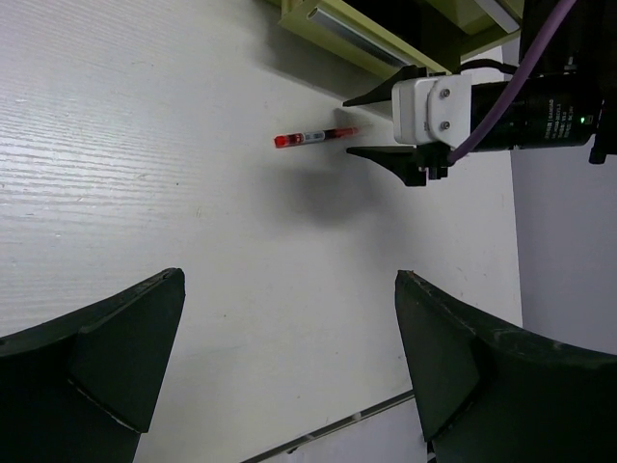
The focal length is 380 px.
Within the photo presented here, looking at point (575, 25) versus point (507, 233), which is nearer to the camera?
point (575, 25)

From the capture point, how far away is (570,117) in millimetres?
260

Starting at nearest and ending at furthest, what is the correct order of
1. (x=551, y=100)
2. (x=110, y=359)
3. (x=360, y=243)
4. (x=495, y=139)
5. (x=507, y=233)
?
(x=110, y=359), (x=551, y=100), (x=495, y=139), (x=360, y=243), (x=507, y=233)

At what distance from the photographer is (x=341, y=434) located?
376mm

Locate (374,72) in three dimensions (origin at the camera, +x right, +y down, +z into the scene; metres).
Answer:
(0.081, -0.180, 0.419)

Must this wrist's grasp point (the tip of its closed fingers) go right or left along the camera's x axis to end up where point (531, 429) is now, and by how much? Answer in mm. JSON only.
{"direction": "right", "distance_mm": 44}

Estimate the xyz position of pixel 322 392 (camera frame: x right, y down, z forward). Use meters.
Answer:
(0.021, 0.153, 0.368)

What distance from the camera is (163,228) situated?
0.277 m

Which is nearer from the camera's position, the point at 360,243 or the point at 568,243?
the point at 360,243

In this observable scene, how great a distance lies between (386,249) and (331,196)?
0.345ft

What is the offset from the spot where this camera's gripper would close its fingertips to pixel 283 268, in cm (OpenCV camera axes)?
(-1.1, 1.4, 19.8)

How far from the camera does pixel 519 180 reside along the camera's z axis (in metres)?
0.759

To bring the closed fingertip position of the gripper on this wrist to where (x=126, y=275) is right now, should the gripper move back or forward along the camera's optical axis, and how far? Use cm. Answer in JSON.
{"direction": "forward", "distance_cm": 10.9}

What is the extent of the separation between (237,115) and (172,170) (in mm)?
81

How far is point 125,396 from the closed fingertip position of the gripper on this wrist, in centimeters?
6.9

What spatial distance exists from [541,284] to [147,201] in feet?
2.450

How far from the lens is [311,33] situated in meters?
0.340

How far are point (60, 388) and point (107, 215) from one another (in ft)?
0.660

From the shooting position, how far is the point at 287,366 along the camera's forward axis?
0.343 metres

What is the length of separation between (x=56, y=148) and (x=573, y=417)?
0.911ft

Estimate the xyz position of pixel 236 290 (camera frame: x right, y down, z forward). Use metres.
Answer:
(-0.053, 0.046, 0.314)

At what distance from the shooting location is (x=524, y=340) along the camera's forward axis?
79 millimetres

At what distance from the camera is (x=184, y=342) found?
0.282 metres

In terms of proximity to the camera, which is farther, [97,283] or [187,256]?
[187,256]

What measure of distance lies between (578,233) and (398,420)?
512 mm

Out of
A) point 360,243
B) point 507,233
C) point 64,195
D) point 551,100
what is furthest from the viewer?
point 507,233

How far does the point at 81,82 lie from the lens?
9.74 inches
